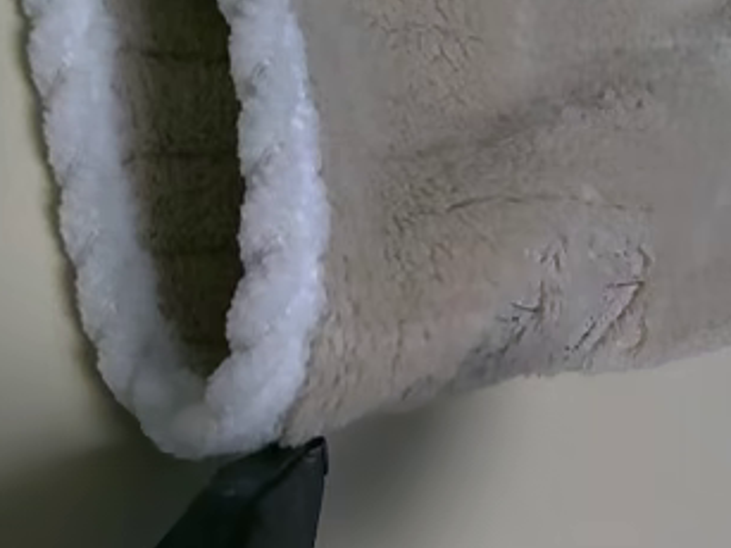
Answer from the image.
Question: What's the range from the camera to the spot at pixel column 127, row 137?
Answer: Depth: 11.9 centimetres.

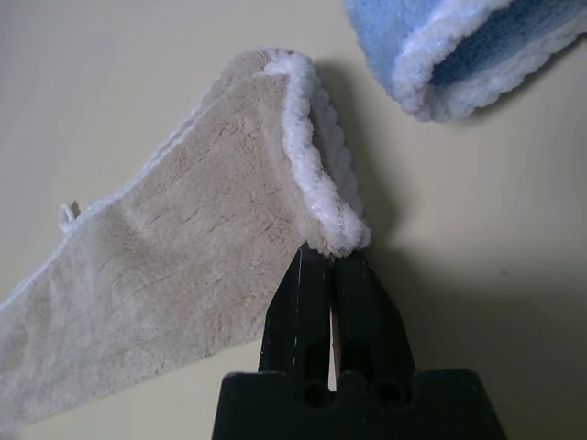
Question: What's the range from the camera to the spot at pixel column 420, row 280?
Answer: Depth: 11.9 centimetres.

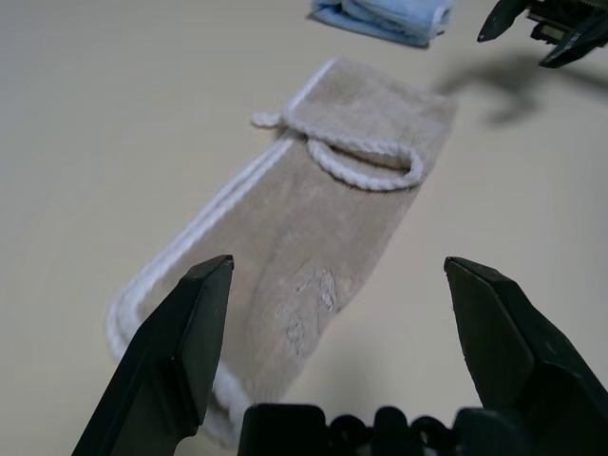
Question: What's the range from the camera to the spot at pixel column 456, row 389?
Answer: Depth: 19.1 centimetres.

